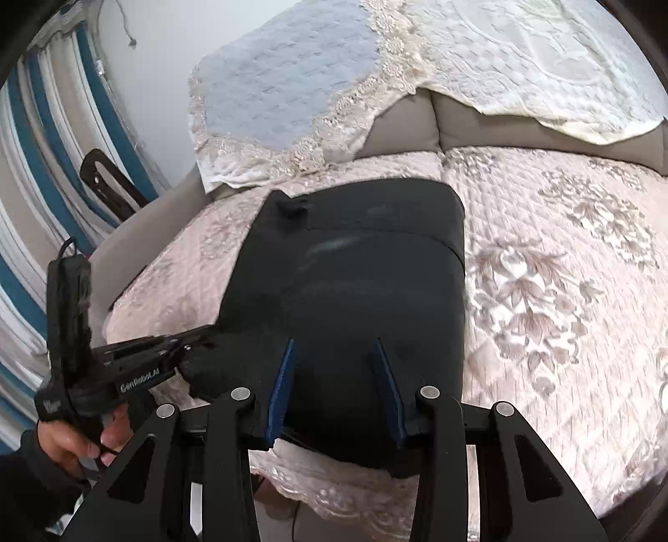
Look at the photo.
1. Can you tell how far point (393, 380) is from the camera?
Around 0.085 m.
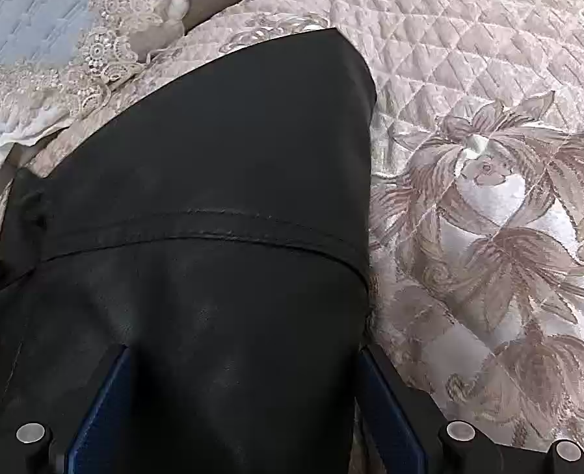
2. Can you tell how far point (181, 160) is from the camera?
Around 0.156 m.
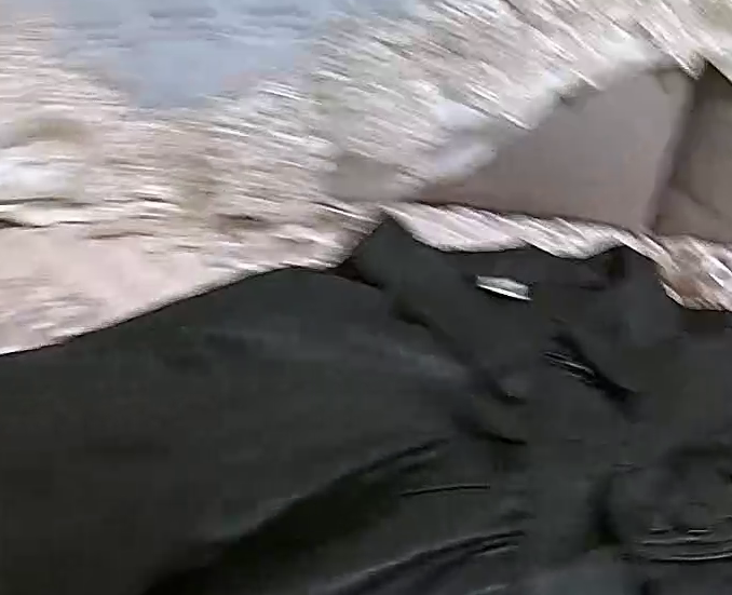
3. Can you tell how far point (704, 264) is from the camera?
Around 0.432 m.
